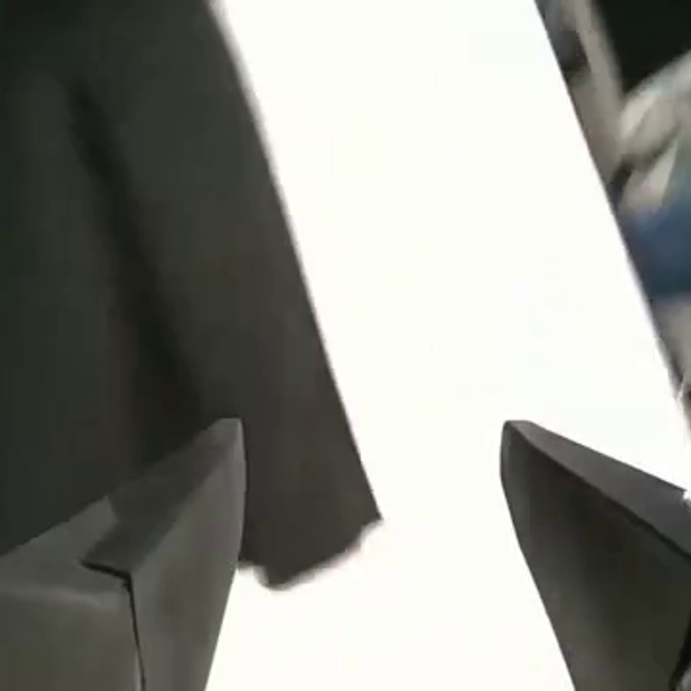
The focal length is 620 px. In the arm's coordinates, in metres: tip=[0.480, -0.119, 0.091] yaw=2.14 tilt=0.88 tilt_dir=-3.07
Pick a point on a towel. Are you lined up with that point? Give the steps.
Towel: pixel (29, 269)
Spot straight below the gripper: (209, 517)
Error right in the picture: about -0.058 m
Error up in the picture: about 0.062 m
Picture right, in the arm's axes = (cos(yaw), sin(yaw)) = (cos(2.14), sin(2.14)) = (-0.539, 0.842)
Picture up, in the arm's axes = (-sin(yaw), cos(yaw)) = (-0.842, -0.539)
Move = error right * picture right + error up * picture up = -0.058 * (-0.539, 0.842) + 0.062 * (-0.842, -0.539) = (-0.021, -0.082) m
Goal = tip + move = (0.480, -0.119) + (-0.021, -0.082) = (0.459, -0.201) m
Distance to move = sqrt((-0.021)^2 + (-0.082)^2) = 0.085 m
Lined up (within 0.02 m)? 0.085 >= 0.02, so no
